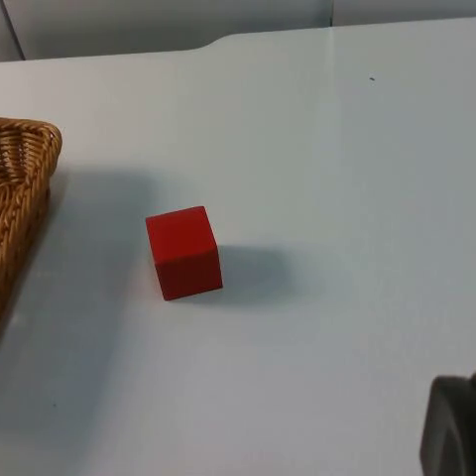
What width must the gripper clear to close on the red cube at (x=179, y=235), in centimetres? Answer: 4.9 cm
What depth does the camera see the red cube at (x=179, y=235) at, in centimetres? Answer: 46.9 cm
